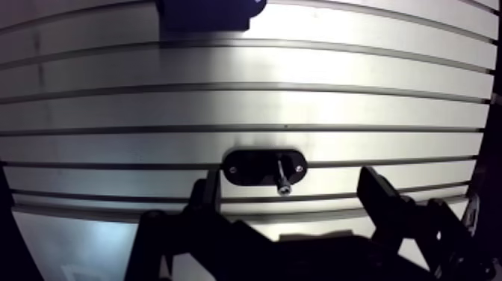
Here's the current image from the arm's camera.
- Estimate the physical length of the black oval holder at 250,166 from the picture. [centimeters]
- 10.6 cm
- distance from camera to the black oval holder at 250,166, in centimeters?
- 34.6 cm
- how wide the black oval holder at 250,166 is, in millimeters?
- 46 mm
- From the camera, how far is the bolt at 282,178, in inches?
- 12.6 in
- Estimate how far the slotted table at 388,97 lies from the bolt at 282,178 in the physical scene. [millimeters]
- 175 mm
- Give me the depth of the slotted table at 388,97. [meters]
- 0.331 m
